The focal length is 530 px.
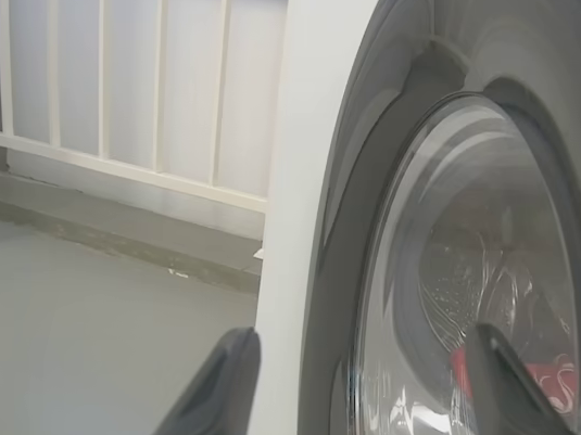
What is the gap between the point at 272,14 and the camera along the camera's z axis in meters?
1.465

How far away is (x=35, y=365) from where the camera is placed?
111.3cm

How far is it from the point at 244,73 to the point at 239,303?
0.635 meters

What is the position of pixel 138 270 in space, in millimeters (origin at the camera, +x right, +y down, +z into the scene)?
(-450, 167, 1659)

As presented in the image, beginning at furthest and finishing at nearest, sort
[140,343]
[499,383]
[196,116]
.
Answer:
[196,116]
[140,343]
[499,383]

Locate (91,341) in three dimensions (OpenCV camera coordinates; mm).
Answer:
(-443, 283, 1228)

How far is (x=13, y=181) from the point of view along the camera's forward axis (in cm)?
203.0

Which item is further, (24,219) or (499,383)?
(24,219)

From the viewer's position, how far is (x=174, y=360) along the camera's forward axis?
1177 millimetres

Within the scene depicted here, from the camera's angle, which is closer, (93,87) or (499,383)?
(499,383)

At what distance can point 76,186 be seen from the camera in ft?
6.354

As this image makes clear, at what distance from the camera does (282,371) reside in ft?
1.842

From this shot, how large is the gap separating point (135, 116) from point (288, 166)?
1291mm

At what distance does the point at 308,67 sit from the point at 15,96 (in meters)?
1.654

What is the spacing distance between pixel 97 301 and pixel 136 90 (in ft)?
2.114

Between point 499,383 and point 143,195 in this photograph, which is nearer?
point 499,383

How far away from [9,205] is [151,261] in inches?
21.56

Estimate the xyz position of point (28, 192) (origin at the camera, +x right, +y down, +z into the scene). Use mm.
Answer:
(-876, -75, 1938)

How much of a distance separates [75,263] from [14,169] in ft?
1.902

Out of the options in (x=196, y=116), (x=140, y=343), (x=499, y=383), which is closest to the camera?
(x=499, y=383)

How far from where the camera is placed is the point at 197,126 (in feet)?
5.385

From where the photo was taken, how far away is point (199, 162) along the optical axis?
167.2 cm

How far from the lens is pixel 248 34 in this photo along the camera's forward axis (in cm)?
150.6
